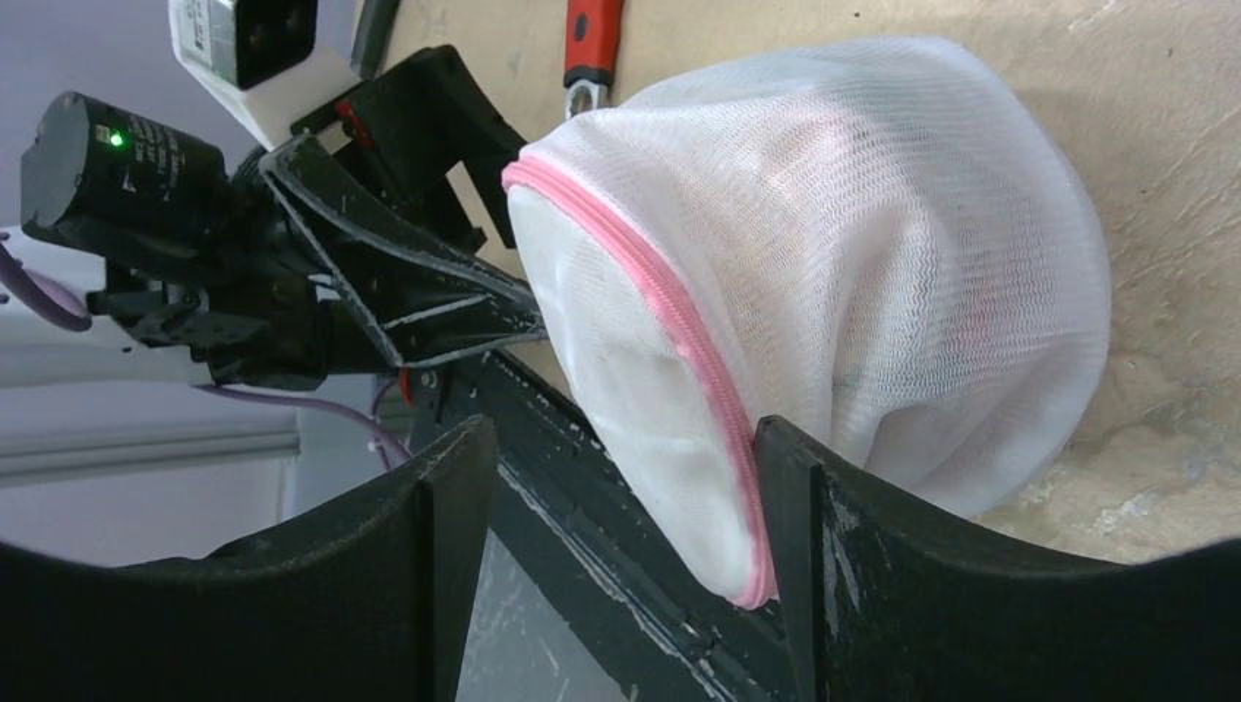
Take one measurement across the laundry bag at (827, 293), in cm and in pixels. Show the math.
Actual span: about 14.2 cm
Endpoints: (575, 400), (1082, 186)
Span in pixels = sqrt((1082 - 575)^2 + (400 - 186)^2) = 550 px
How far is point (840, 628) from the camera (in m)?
0.090
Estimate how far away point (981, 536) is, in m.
0.080
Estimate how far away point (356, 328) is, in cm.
49.3
